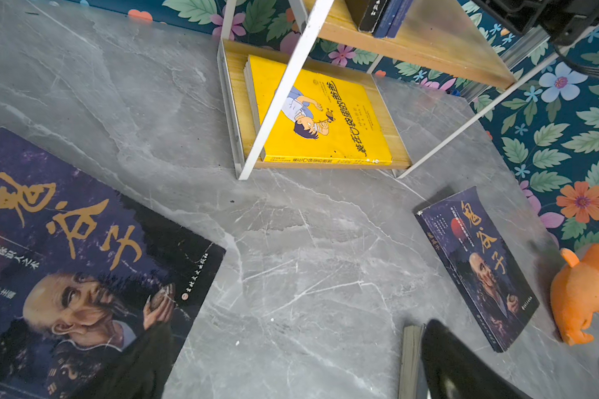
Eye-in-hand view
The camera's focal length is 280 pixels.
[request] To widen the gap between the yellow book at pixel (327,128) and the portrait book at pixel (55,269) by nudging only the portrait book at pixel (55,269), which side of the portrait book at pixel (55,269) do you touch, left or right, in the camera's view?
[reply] right
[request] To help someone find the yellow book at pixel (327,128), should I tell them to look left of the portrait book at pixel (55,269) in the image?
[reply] no
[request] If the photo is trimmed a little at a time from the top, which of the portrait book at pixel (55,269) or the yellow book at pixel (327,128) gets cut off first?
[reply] the yellow book
